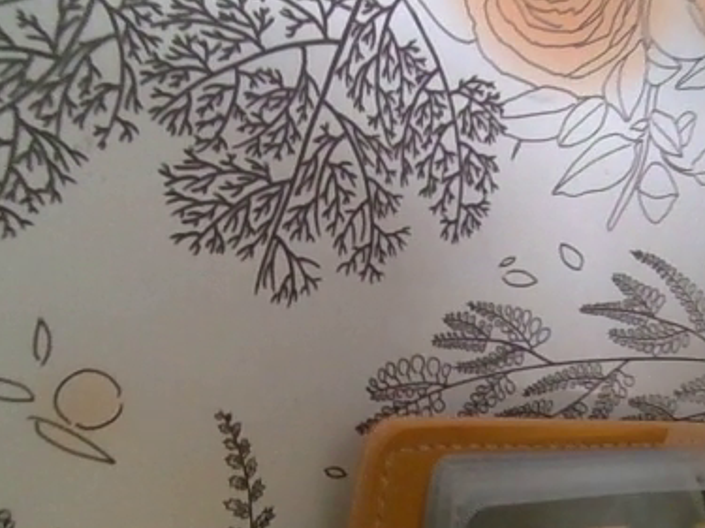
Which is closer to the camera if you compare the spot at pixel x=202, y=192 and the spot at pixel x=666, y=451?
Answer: spot at pixel x=202, y=192
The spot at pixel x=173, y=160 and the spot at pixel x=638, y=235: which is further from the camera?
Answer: spot at pixel x=638, y=235
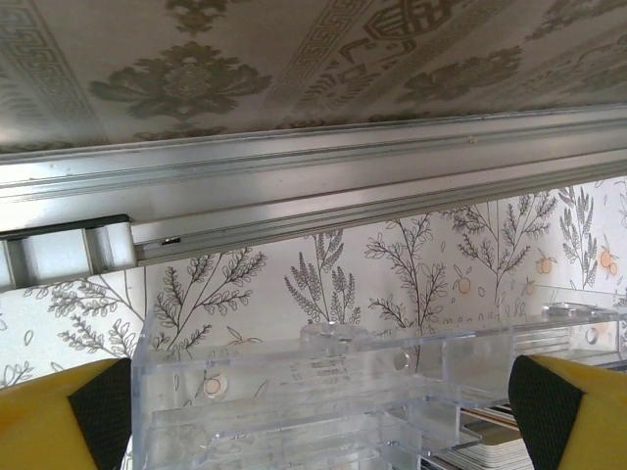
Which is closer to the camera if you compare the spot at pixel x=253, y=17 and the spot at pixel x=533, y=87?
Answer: spot at pixel x=253, y=17
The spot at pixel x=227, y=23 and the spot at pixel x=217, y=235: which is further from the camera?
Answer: spot at pixel x=217, y=235
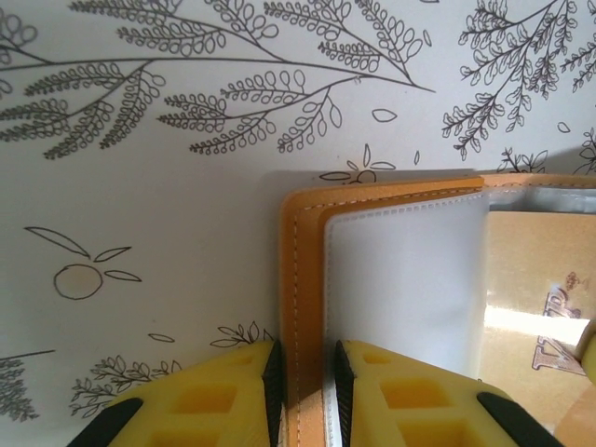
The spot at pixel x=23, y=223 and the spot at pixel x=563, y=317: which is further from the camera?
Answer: spot at pixel x=563, y=317
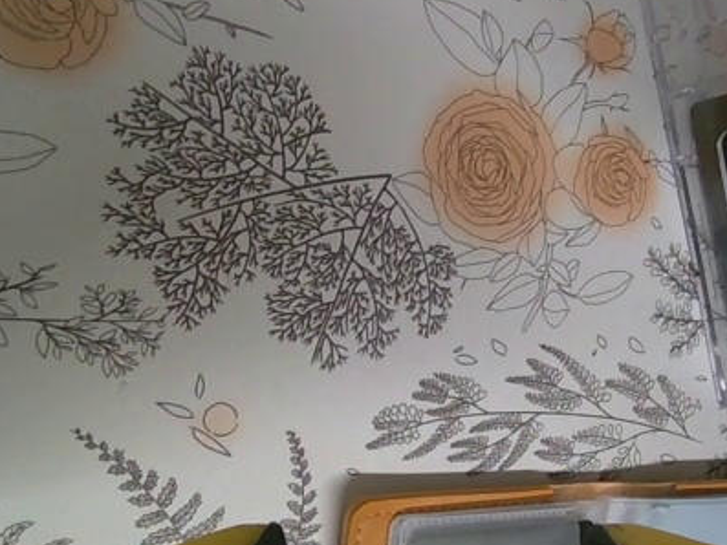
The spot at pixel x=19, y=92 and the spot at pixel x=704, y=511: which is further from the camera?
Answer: spot at pixel x=704, y=511
